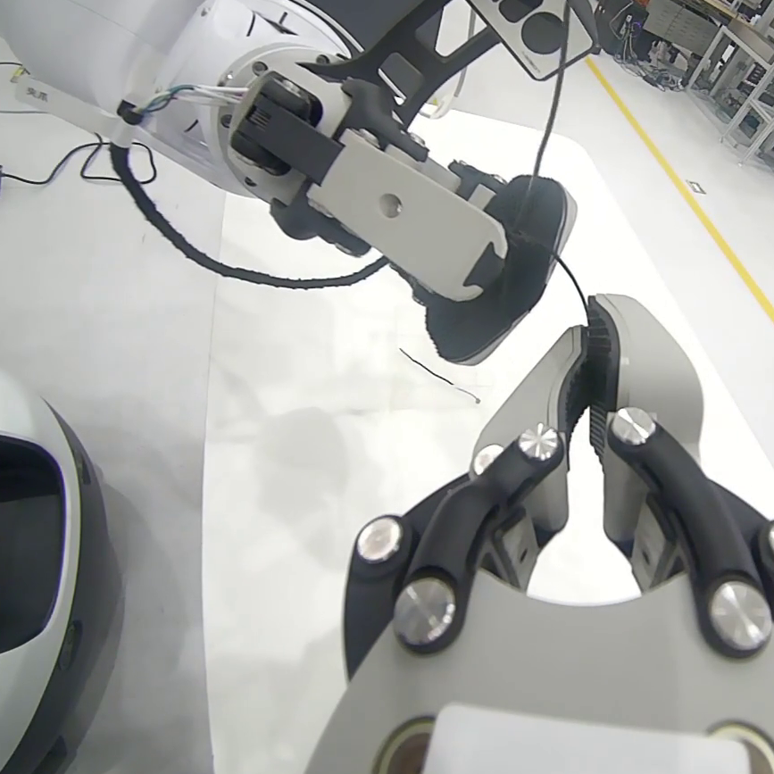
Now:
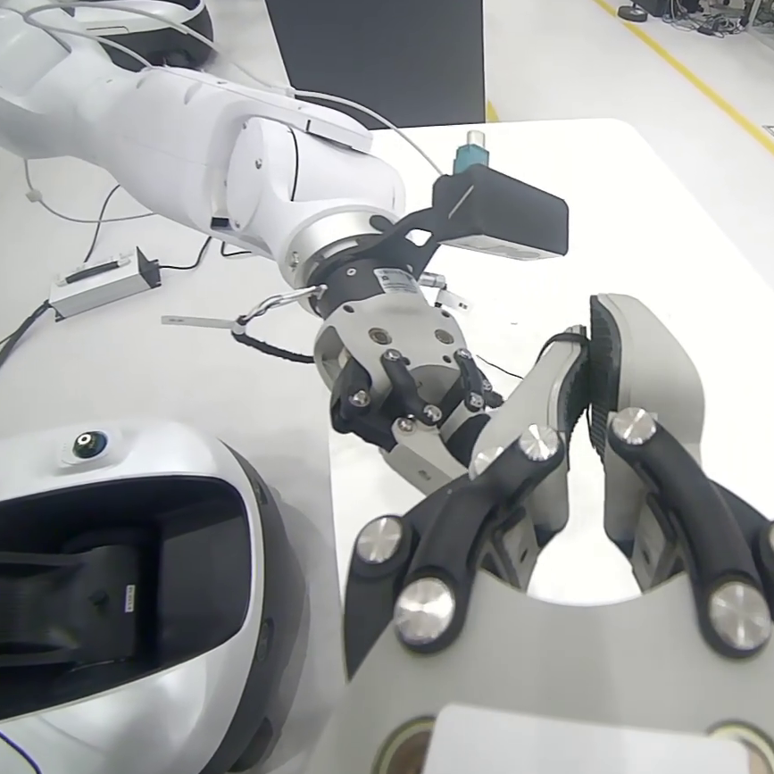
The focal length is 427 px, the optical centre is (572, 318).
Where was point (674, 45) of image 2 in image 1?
[620, 85]
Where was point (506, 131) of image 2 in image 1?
[459, 119]
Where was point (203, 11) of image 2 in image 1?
out of view
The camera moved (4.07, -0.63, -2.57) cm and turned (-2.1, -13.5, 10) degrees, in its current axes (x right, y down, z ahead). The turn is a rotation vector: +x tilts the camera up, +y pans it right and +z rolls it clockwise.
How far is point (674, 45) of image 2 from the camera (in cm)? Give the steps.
Match in image 1: (620, 85)
Lens distortion: small
With the camera's turn undone = (620, 85) rotated by (2.1, 13.5, -10) degrees = (682, 39)
Disparity in x = 682 − 674 = 8 px, too small to triangulate
Estimated depth ≈ 363.4 cm
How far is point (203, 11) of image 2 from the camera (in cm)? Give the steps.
Match in image 1: out of view, so can't triangulate
Estimated depth ≈ 199.8 cm
